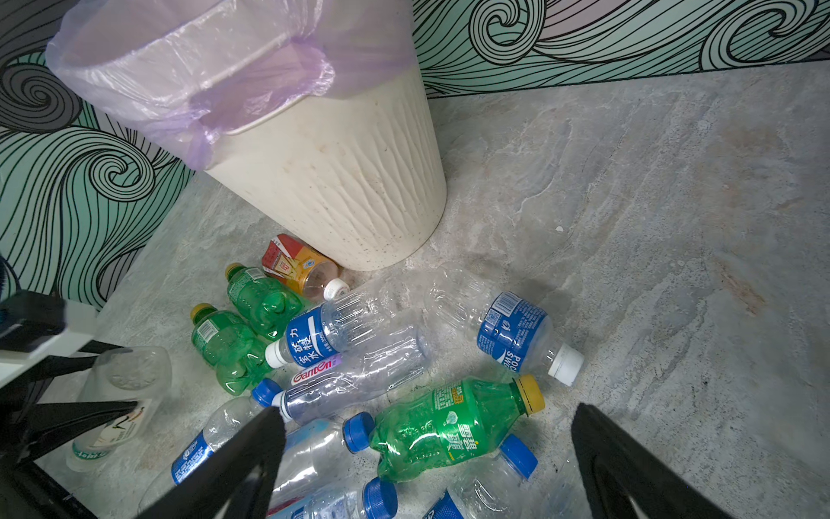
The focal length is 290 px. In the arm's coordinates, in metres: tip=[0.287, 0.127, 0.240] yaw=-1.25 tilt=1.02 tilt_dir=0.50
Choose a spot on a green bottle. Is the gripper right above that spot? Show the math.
Green bottle: pixel (442, 429)
Where the gripper would land: (482, 432)
Error right in the image ~ -0.033 m
Error up in the image ~ 0.002 m
Image right, in the arm's axes = (cos(yaw), sin(yaw)) = (cos(-1.25), sin(-1.25)) = (0.315, -0.949)
Image up, in the arm's axes = (-sin(yaw), cos(yaw)) = (0.949, 0.315)
Move = error right * image right + error up * image up = -0.033 * (0.315, -0.949) + 0.002 * (0.949, 0.315) = (-0.008, 0.032) m
Goal = tip + move = (0.287, 0.127) + (-0.008, 0.032) = (0.279, 0.159) m
Distance to move = sqrt((-0.008)**2 + 0.032**2) = 0.033 m
Lined up (within 0.02 m)? 0.033 >= 0.02, so no
